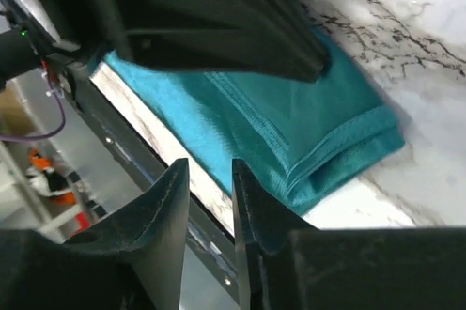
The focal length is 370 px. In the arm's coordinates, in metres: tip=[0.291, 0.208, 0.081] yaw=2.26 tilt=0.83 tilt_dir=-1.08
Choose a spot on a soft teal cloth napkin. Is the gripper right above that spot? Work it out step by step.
Soft teal cloth napkin: at (304, 137)
Spot straight below the gripper: (291, 108)
Offset right in the picture ≈ 0.013 m
Offset up in the picture ≈ -0.005 m
Picture right, in the arm's axes = (cos(yaw), sin(yaw)) = (cos(2.26), sin(2.26)) = (-0.636, 0.772)
Picture up, in the arm's axes = (-sin(yaw), cos(yaw)) = (-0.772, -0.636)
Move = offset right · picture right + offset up · picture up = 0.013 · (-0.636, 0.772) + (-0.005) · (-0.772, -0.636) = (-0.004, 0.013) m
Target = tip + move = (0.291, 0.208) + (-0.004, 0.013) = (0.287, 0.221) m
Length of the move = √((-0.004)² + 0.013²) = 0.014 m
Lined up (within 0.02 m)? 0.014 < 0.02, so yes
